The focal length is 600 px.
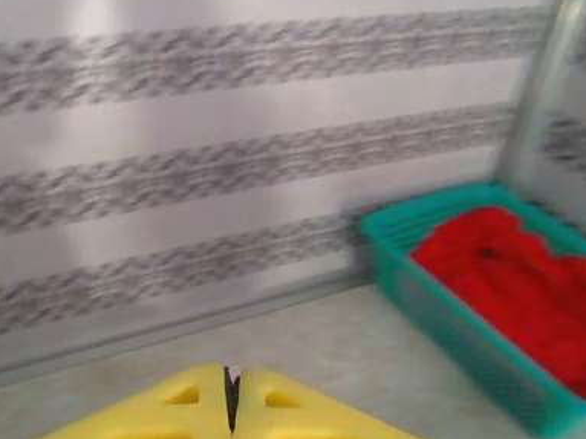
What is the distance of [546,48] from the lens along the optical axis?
83.4cm

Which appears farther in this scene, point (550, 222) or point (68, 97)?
point (550, 222)

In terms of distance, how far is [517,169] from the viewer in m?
0.927

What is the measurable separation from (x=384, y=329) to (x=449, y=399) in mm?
120

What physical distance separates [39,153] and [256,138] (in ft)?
0.796

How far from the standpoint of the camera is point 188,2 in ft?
1.834

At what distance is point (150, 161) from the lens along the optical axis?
2.080ft

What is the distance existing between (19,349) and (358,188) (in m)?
0.471

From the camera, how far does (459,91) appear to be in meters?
0.815

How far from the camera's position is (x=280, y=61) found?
64.9cm

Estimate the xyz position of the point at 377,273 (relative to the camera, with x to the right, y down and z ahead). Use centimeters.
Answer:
(11.3, 7.2, 84.8)

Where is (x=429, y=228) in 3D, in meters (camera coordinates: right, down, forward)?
(0.193, 0.012, 0.891)

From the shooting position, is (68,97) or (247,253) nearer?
(68,97)

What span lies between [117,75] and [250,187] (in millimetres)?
224

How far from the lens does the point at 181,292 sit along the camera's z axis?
75.8 centimetres

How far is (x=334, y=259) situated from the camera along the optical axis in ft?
2.868

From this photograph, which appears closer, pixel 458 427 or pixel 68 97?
pixel 68 97

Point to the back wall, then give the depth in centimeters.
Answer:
(94, 23), 52.3 centimeters
